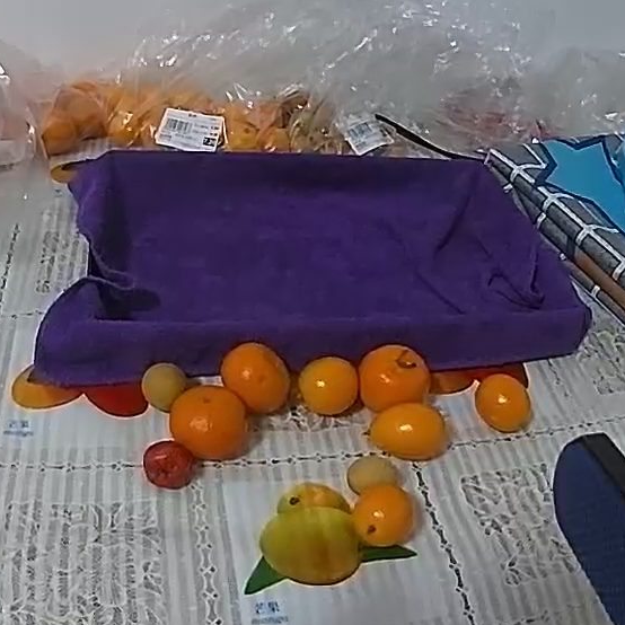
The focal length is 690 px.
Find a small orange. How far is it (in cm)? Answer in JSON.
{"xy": [255, 371], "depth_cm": 37.8}
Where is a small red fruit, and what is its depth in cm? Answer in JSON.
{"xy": [167, 463], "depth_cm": 33.8}
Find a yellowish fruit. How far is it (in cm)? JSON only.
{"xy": [311, 544], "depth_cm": 32.2}
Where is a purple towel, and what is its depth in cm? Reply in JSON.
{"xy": [299, 254], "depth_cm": 51.4}
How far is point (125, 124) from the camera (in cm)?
62.3
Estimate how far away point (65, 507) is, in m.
0.327
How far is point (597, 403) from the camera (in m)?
0.417
